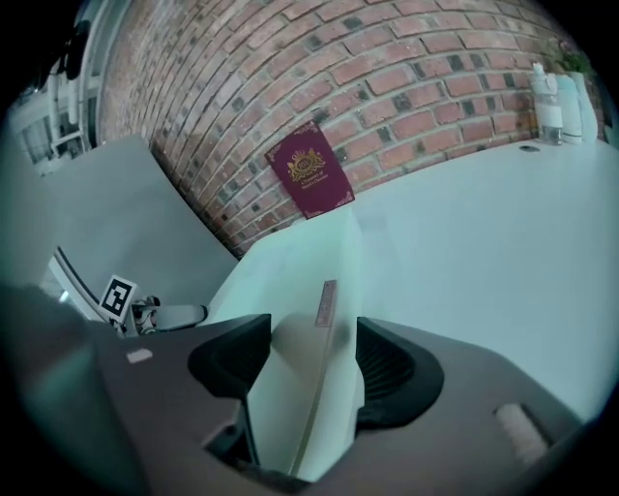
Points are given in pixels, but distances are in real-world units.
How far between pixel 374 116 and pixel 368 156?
0.097m

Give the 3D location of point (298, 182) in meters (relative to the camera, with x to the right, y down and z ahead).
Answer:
(-0.036, -0.161, 0.360)

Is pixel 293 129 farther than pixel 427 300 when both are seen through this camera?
Yes

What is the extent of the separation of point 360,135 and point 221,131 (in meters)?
0.406

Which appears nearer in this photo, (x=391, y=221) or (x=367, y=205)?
(x=391, y=221)

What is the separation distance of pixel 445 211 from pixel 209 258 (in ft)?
2.387

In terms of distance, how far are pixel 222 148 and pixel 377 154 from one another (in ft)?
1.523

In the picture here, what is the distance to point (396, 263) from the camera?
0.181 metres

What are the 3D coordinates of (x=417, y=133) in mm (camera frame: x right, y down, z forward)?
(245, -261, 248)

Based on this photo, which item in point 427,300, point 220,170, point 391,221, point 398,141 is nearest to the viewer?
point 427,300

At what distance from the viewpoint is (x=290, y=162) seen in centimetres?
33.0

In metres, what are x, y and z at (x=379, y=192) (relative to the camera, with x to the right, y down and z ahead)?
(0.165, -0.129, 0.330)

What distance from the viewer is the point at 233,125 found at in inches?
12.85

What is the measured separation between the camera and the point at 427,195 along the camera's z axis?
230mm

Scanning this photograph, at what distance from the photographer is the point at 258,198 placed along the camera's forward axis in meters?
0.477

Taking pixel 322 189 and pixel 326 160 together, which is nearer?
pixel 326 160

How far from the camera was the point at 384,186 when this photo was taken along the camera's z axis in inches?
13.17

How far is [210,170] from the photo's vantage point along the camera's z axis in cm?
43.8

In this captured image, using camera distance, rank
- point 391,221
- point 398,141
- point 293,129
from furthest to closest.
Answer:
point 293,129, point 398,141, point 391,221

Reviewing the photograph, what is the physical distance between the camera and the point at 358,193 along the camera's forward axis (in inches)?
15.15

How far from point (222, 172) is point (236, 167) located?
6.9cm

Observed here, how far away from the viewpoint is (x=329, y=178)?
0.336 meters

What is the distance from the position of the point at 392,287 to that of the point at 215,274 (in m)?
0.618
